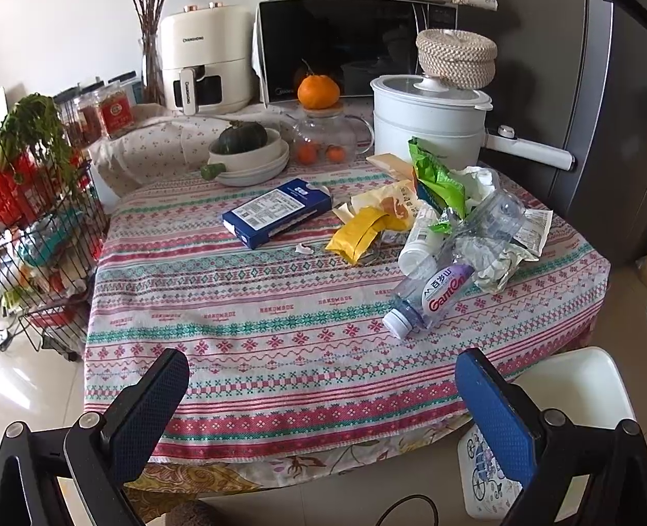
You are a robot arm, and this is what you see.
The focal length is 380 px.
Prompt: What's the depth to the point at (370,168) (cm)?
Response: 64.1

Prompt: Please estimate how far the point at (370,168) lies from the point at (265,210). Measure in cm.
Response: 26.2

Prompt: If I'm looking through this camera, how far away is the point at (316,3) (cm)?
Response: 50.0

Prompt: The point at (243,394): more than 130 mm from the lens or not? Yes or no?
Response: Yes.

